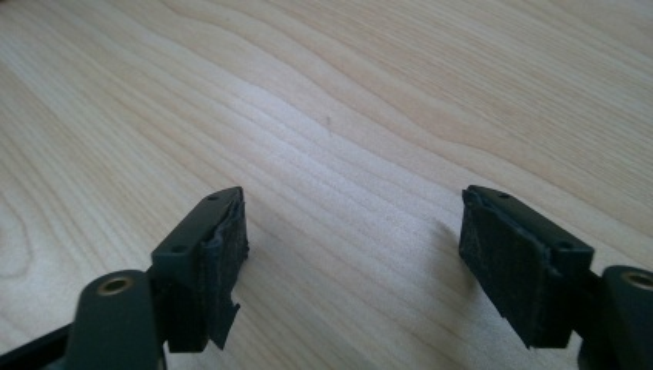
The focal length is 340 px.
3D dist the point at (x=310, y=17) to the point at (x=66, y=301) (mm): 152
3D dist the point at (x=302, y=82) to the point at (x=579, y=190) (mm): 118
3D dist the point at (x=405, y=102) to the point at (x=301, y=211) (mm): 66
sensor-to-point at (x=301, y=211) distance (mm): 120
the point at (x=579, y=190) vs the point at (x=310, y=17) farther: point at (x=310, y=17)
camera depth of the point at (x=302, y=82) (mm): 146
